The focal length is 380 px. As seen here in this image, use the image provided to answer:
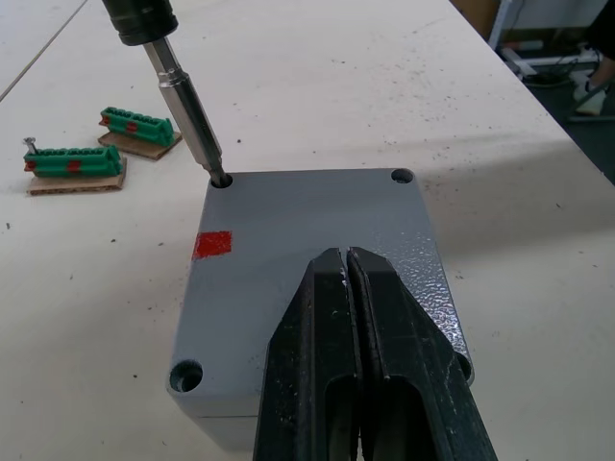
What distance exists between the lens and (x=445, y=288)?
101 millimetres

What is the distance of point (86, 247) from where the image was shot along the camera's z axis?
0.185m

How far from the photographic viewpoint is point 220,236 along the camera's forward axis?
0.118m

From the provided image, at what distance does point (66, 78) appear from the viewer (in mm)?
299

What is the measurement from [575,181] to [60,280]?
0.273m

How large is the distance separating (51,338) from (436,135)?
233mm

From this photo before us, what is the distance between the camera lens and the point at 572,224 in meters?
0.191

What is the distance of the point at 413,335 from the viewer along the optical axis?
6.4cm

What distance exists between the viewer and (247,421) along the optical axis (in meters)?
0.097

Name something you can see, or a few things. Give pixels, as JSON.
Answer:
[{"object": "flat grey plastic lid", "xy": [316, 250]}]

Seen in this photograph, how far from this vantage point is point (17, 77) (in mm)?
301

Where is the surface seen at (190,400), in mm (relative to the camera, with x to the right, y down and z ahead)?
(-27, 40, 87)

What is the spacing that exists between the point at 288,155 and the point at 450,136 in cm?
10.4

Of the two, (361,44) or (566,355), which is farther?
(361,44)

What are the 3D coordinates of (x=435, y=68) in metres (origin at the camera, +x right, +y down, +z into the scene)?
(0.104, -0.129, 0.304)

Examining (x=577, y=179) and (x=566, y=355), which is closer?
(x=566, y=355)

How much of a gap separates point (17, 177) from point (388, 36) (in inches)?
12.32

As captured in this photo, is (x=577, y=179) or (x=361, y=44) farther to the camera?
(x=361, y=44)
